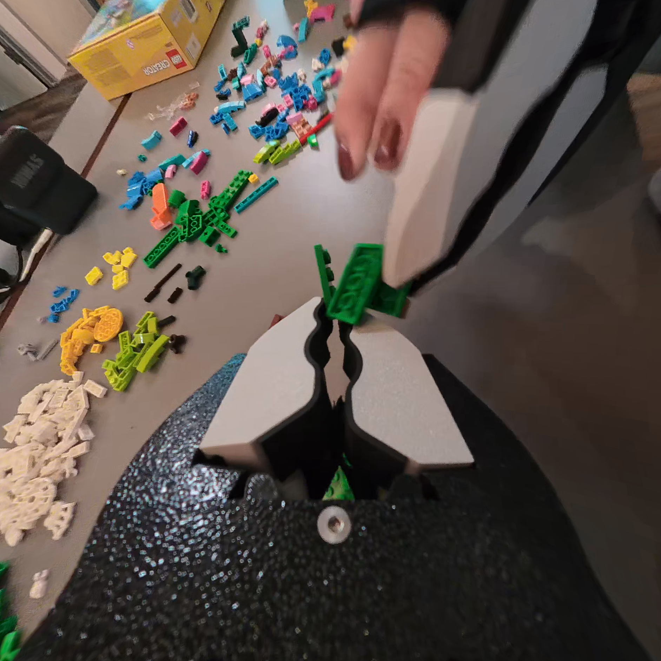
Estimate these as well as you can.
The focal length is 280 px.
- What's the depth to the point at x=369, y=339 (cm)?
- Approx. 10 cm
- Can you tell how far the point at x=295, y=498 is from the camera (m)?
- Approx. 0.16 m
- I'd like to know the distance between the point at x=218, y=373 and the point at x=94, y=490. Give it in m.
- Approx. 0.21 m
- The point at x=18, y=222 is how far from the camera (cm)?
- Approx. 36 cm
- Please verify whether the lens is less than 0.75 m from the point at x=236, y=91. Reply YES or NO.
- YES
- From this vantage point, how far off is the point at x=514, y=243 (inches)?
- Approx. 7 in
